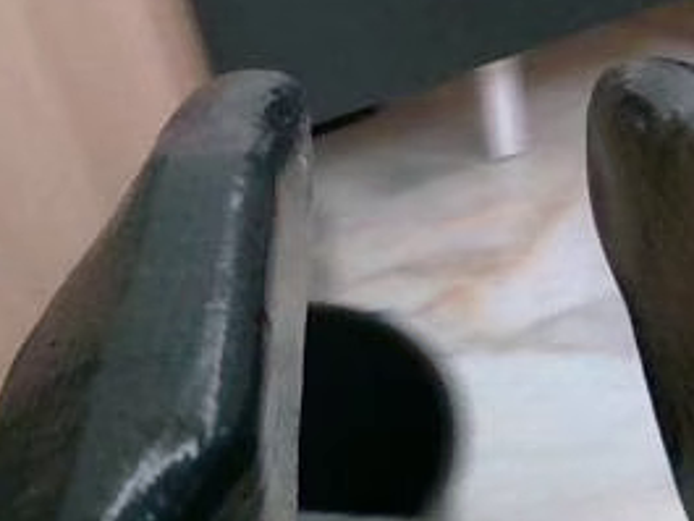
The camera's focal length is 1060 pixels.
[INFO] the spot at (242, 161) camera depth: 7 cm.
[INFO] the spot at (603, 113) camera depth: 10 cm.
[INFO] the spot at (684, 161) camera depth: 8 cm.
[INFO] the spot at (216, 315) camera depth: 6 cm.
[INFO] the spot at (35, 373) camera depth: 7 cm.
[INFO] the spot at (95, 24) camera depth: 90 cm.
